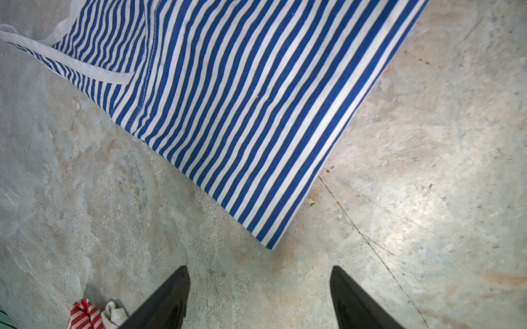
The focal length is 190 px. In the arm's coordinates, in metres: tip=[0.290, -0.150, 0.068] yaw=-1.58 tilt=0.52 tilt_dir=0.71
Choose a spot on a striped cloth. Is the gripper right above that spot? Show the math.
Striped cloth: pixel (85, 314)
Going straight down, the gripper lands at: (284, 228)
Gap right in the image ≈ -0.227 m
Gap up in the image ≈ -0.116 m
Image right, in the arm's axes = (cos(yaw), sin(yaw)) = (cos(-1.58), sin(-1.58)) = (-0.009, -1.000)
Image up, in the arm's axes = (-sin(yaw), cos(yaw)) = (1.000, -0.009)
Move = gap right * image right + gap up * image up = -0.227 * (-0.009, -1.000) + (-0.116) * (1.000, -0.009) = (-0.114, 0.228) m
New position = tip + move = (0.290, -0.150) + (-0.114, 0.228) = (0.176, 0.078) m
Distance to move = sqrt((-0.114)^2 + 0.228^2) = 0.255 m
Lined up (within 0.02 m)? 0.255 >= 0.02, so no
